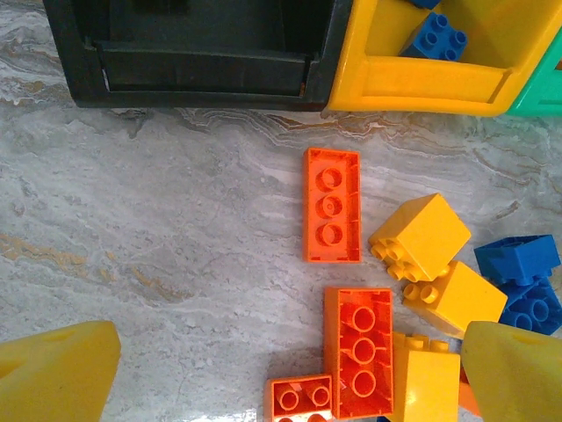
- width of the long orange brick at pixel (x=332, y=218) in scene (centimeters): 3.3
- approx. length of the long orange brick at pixel (x=332, y=218) (centimeters): 6.4
